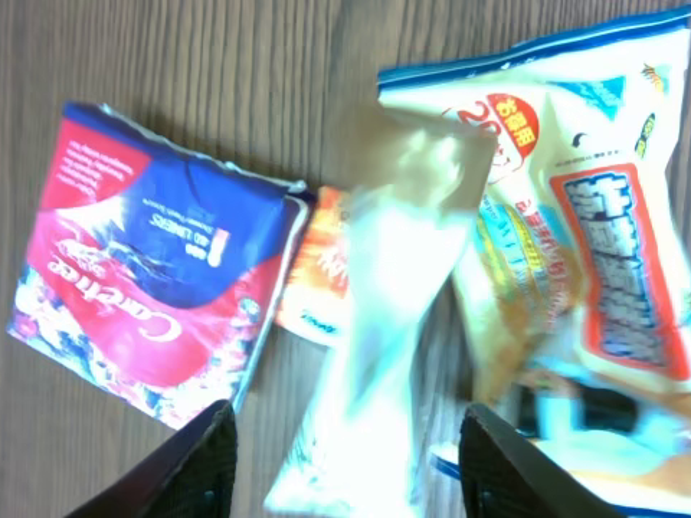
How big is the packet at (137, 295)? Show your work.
True size ≈ 12.0 cm
Edge pixels: (103, 387), (192, 151)
Size in the image = sqrt((192 - 103)^2 + (387 - 151)^2) = 252 px
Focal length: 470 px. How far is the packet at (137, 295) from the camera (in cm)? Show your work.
Distance = focal length * true size / size in the image = 470 * 12.0 / 252 = 22.4 cm
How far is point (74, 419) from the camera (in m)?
0.290
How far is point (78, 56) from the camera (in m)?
0.287
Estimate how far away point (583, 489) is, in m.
0.061
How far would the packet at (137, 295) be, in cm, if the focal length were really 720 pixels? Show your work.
Distance = focal length * true size / size in the image = 720 * 12.0 / 252 = 34.3 cm
